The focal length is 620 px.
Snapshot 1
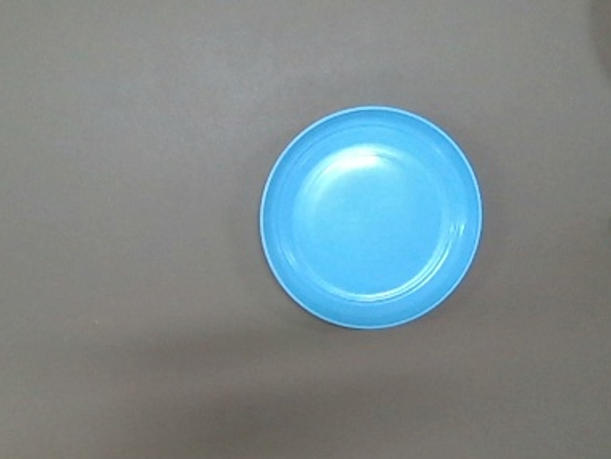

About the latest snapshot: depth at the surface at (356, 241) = 0.57 metres.
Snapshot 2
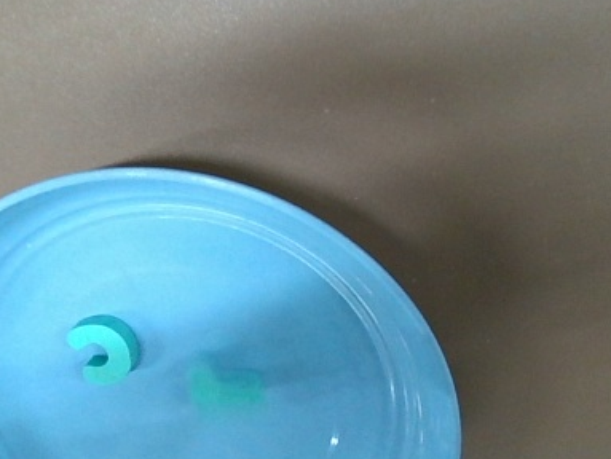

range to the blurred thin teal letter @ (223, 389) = 0.22 metres.
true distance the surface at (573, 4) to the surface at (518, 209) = 0.06 metres.
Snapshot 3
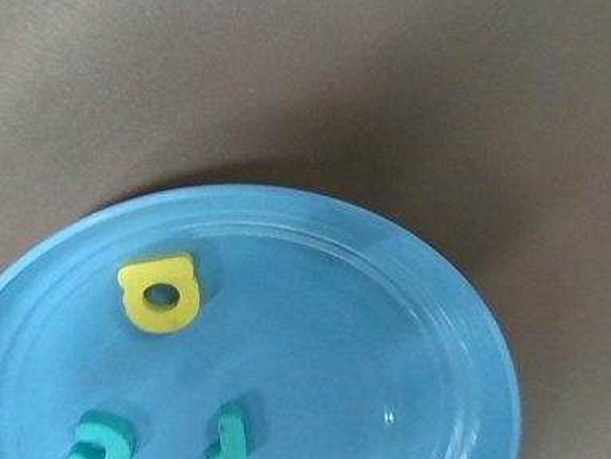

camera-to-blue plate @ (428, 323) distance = 0.21 metres.
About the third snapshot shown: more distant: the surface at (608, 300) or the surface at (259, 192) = The surface at (608, 300).
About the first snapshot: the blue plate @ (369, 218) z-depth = 0.57 metres.
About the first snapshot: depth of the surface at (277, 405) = 0.58 metres.
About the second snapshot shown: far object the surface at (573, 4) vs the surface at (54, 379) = The surface at (54, 379).
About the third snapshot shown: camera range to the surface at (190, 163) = 0.20 metres.
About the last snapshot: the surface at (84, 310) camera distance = 0.19 metres.
